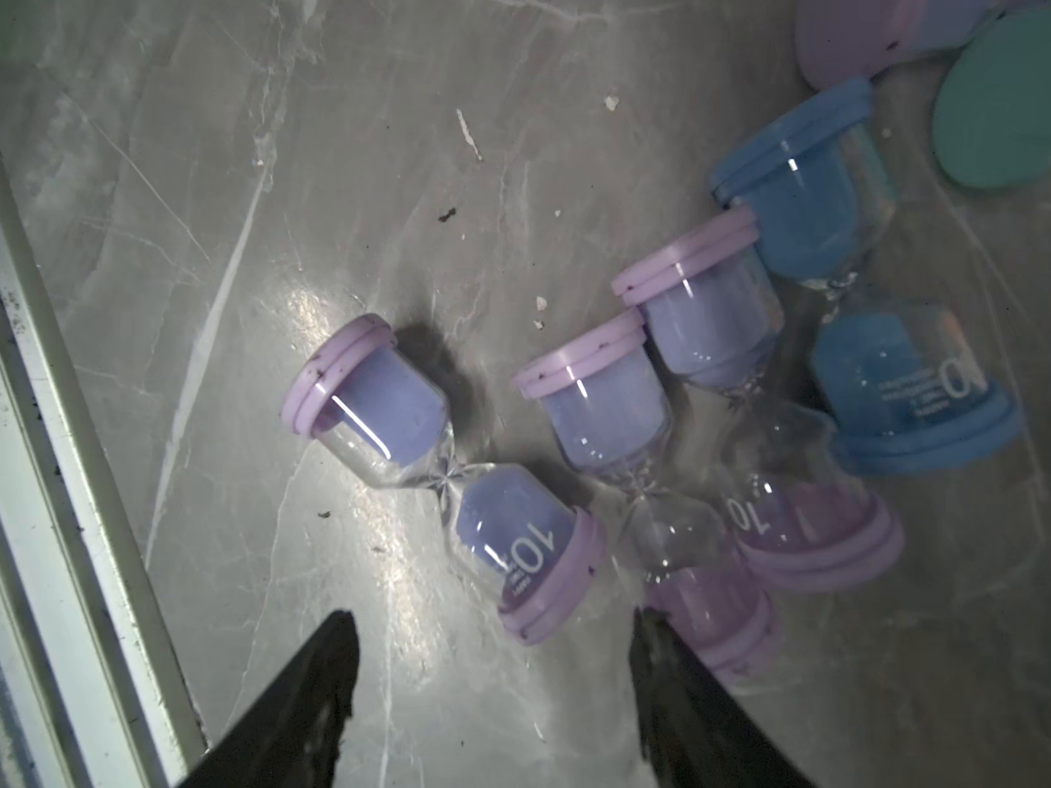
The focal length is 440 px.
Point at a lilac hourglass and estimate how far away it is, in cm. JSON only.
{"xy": [444, 478], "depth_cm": 16.3}
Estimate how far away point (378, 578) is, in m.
0.169
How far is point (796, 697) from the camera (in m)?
0.162
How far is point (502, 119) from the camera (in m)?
0.160
